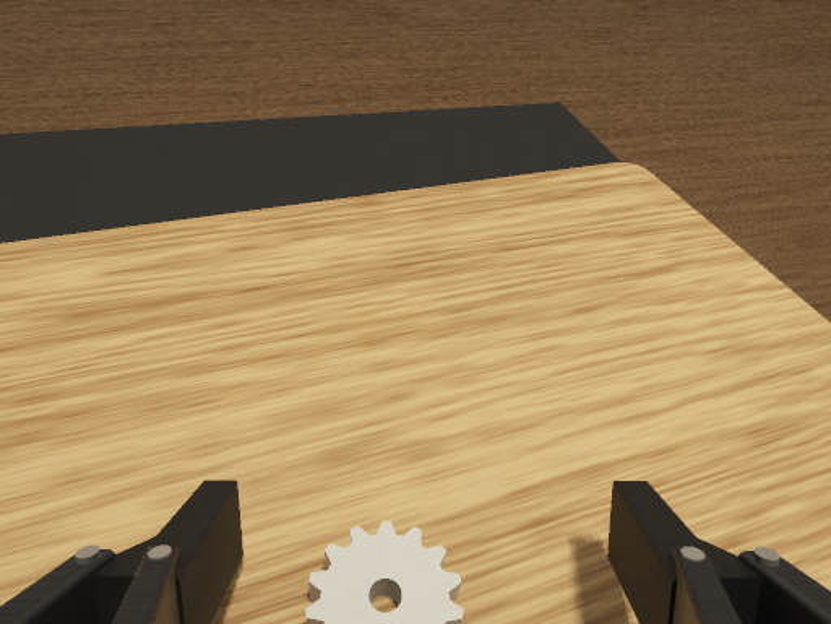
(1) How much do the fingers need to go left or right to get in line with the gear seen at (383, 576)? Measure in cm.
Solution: Just about 1.1cm to the left.
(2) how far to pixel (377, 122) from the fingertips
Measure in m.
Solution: Pixel (377, 122) is 0.274m away.
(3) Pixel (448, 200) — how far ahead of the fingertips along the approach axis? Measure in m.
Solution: 0.173m ahead.
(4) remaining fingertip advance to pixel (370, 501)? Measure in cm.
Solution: Looks like 2.2cm.
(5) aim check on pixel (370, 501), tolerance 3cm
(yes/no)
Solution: yes
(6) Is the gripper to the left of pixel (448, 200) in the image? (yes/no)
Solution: yes
